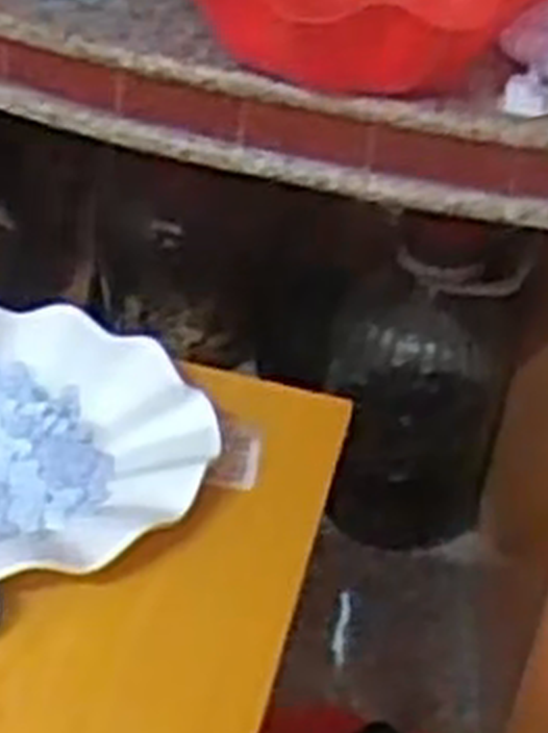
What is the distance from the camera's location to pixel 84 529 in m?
0.567

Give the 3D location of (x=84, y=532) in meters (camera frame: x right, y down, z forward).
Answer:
(-0.078, 0.068, 0.565)

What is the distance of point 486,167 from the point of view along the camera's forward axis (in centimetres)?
77.6

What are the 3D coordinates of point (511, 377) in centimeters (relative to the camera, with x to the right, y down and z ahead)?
(19.8, 1.0, 116.1)

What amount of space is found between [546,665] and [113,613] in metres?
0.453

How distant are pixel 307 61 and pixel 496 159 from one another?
12.6 centimetres

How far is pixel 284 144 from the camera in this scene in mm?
789

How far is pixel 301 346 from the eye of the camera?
146.3 centimetres

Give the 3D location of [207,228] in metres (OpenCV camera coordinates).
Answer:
(-0.065, -0.135, 1.334)

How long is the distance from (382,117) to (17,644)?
1.253 ft

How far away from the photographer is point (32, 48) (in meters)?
0.811

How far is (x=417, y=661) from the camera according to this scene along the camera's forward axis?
3.714ft

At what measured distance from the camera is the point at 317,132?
0.781 metres

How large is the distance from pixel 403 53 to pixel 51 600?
340 millimetres

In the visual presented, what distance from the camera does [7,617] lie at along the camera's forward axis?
1.771ft

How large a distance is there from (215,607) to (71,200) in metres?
0.746

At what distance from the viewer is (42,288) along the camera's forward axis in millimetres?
1326

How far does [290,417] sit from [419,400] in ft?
1.676
